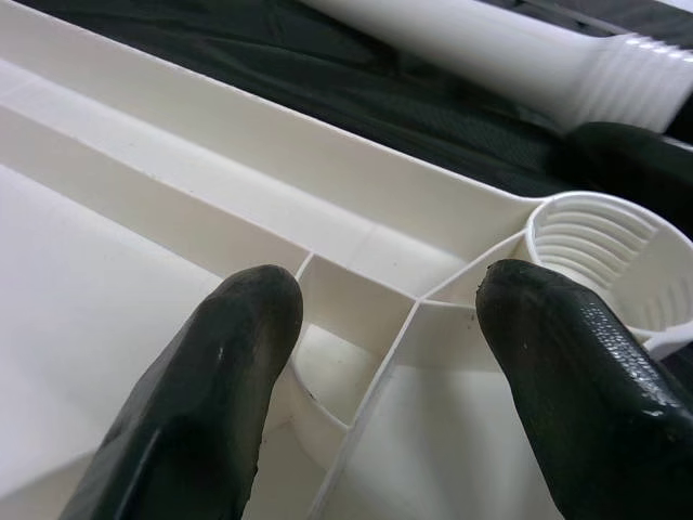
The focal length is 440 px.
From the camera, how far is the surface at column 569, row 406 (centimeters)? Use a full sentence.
The surface at column 569, row 406 lies at roughly 6.6 cm from the camera.
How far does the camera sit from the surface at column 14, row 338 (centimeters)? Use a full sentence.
In camera coordinates, the surface at column 14, row 338 has a depth of 11.0 cm.
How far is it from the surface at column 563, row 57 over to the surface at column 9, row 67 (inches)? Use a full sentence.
Between the surface at column 563, row 57 and the surface at column 9, row 67, the distance is 9.8 in.
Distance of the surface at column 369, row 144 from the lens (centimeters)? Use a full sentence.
The surface at column 369, row 144 is at a depth of 15.5 cm.
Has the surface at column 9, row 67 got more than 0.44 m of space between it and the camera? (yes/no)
no
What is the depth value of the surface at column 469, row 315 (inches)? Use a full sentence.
The surface at column 469, row 315 lies at roughly 4.3 in from the camera.
